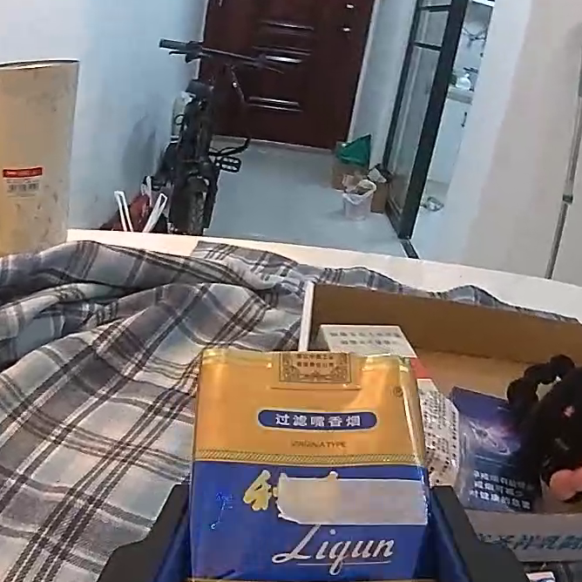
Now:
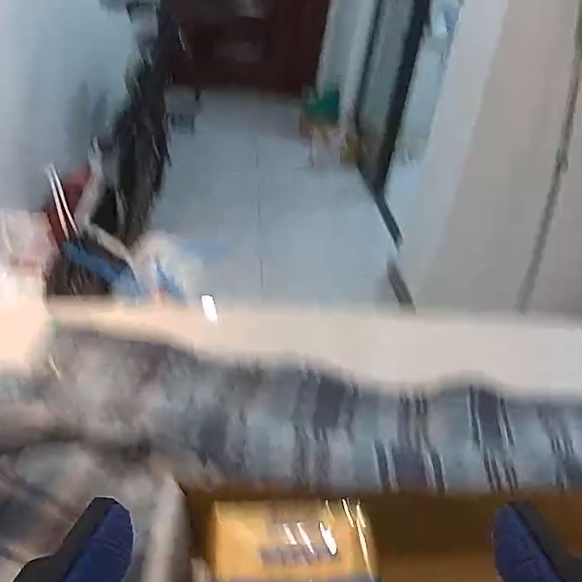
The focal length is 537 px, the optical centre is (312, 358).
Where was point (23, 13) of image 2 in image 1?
[95, 51]
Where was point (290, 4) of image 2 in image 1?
[325, 59]
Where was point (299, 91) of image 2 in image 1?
[331, 144]
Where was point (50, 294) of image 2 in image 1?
hidden
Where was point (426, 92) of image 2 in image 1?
[450, 144]
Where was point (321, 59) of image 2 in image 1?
[354, 112]
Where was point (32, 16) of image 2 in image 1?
[102, 55]
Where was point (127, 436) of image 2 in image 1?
[269, 285]
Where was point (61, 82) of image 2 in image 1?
[120, 118]
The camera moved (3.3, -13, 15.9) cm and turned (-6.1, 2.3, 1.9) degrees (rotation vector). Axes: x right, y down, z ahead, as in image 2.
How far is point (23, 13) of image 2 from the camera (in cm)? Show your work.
Match in image 1: (95, 51)
Lens distortion: too large to triangulate
Depth ≈ 113.0 cm
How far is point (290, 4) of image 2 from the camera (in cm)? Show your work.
Match in image 1: (325, 59)
Lens distortion: too large to triangulate
Depth ≈ 316.2 cm
